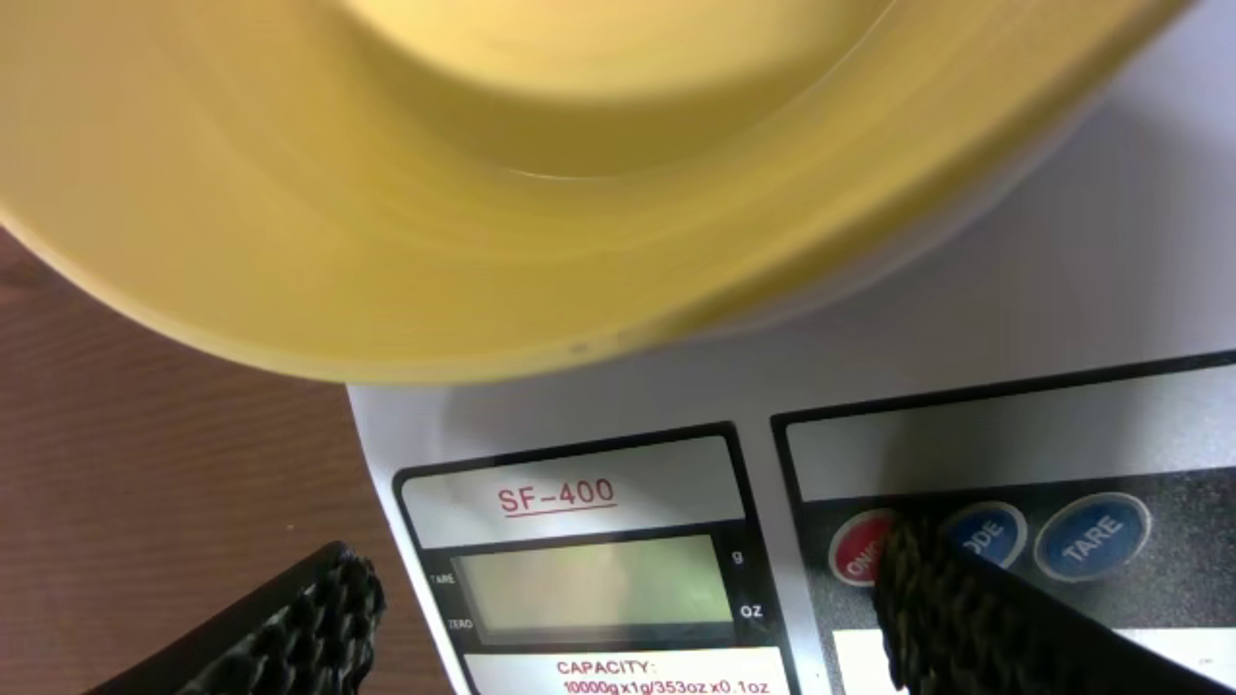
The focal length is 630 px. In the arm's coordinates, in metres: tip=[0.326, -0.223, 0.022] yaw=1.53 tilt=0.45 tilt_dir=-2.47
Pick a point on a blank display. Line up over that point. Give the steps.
Blank display: pixel (601, 591)
Spot straight below the gripper: (642, 539)
Gap right in the picture ≈ -0.008 m
Gap up in the picture ≈ -0.012 m
Picture right, in the arm's axes = (cos(yaw), sin(yaw)) = (cos(1.53), sin(1.53)) = (0.041, 0.999)
Picture up, in the arm's axes = (-sin(yaw), cos(yaw)) = (-0.999, 0.041)
Move = gap right × picture right + gap up × picture up = -0.008 × (0.041, 0.999) + (-0.012) × (-0.999, 0.041) = (0.012, -0.008) m
Target = tip + move = (0.326, -0.223) + (0.012, -0.008) = (0.338, -0.231) m
Distance to move = √(0.012² + (-0.008)²) = 0.014 m
Lined up before the move (within 0.02 m)? 0.014 < 0.02, so yes
